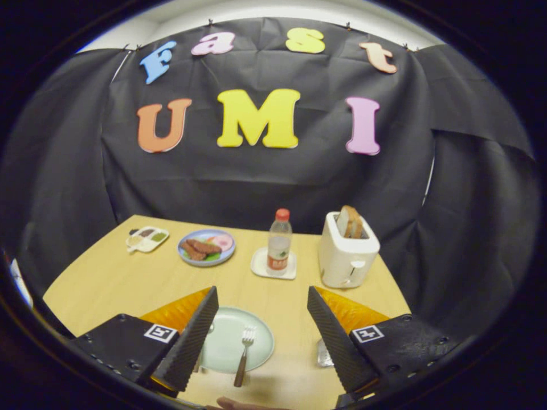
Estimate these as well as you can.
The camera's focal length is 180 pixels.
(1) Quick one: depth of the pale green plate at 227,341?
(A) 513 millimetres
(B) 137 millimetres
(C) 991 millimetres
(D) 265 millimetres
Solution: D
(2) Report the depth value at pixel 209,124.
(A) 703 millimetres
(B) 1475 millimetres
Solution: A
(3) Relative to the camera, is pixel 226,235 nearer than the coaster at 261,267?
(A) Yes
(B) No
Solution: B
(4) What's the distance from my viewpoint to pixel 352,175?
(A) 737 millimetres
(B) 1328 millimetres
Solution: A
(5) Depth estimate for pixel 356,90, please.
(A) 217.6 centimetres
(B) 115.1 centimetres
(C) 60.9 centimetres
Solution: C
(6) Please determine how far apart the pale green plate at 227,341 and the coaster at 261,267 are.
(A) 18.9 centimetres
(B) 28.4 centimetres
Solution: B
